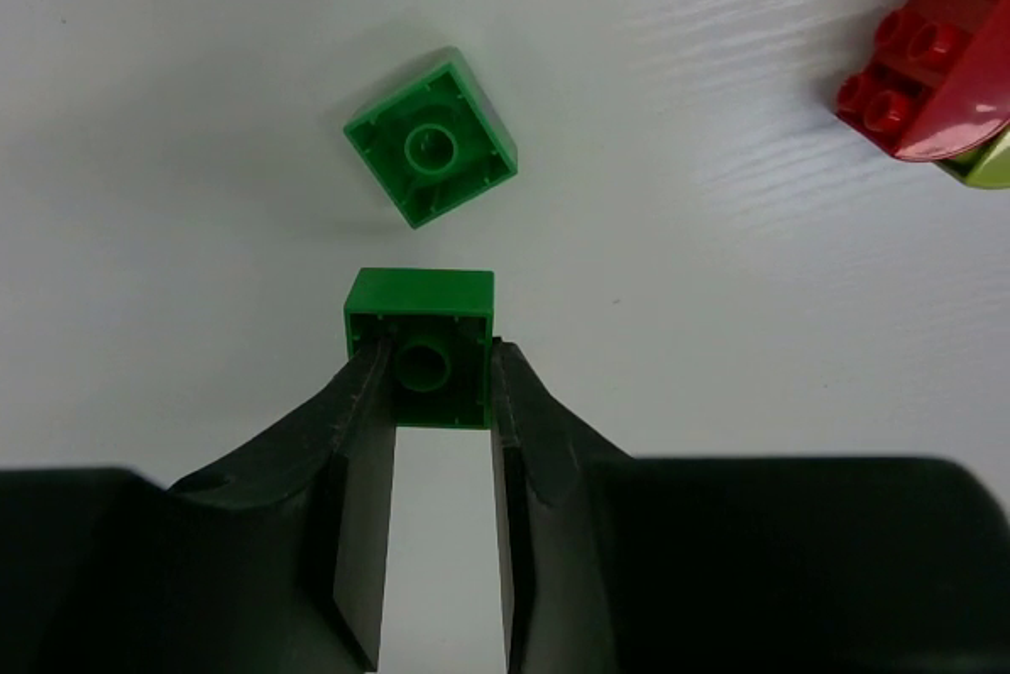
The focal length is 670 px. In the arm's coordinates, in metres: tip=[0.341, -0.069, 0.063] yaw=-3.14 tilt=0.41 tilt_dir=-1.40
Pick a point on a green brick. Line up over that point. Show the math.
Green brick: at (437, 144)
Where the gripper would land: (445, 350)
Offset right in the picture ≈ -0.005 m
Offset up in the picture ≈ 0.037 m
Picture right, in the arm's axes = (cos(yaw), sin(yaw)) = (cos(-3.14), sin(-3.14)) = (-1.000, -0.002)
Picture up, in the arm's axes = (-sin(yaw), cos(yaw)) = (0.002, -1.000)
Move = offset right × picture right + offset up × picture up = -0.005 × (-1.000, -0.002) + 0.037 × (0.002, -1.000) = (0.005, -0.037) m
Goal = tip + move = (0.341, -0.069) + (0.005, -0.037) = (0.346, -0.106) m
Distance to move = √(0.005² + (-0.037)²) = 0.037 m
Lined up before the move (within 0.02 m)? 0.037 ≥ 0.02, so no
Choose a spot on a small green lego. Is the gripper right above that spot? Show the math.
Small green lego: at (982, 166)
Where the gripper would land: (445, 350)
Offset right in the picture ≈ 0.119 m
Offset up in the picture ≈ 0.038 m
Picture right, in the arm's axes = (cos(yaw), sin(yaw)) = (cos(-3.14), sin(-3.14)) = (-1.000, -0.002)
Picture up, in the arm's axes = (-sin(yaw), cos(yaw)) = (0.002, -1.000)
Move = offset right × picture right + offset up × picture up = 0.119 × (-1.000, -0.002) + 0.038 × (0.002, -1.000) = (-0.119, -0.038) m
Goal = tip + move = (0.341, -0.069) + (-0.119, -0.038) = (0.222, -0.107) m
Distance to move = √((-0.119)² + (-0.038)²) = 0.125 m
Lined up (within 0.02 m)? 0.125 ≥ 0.02, so no
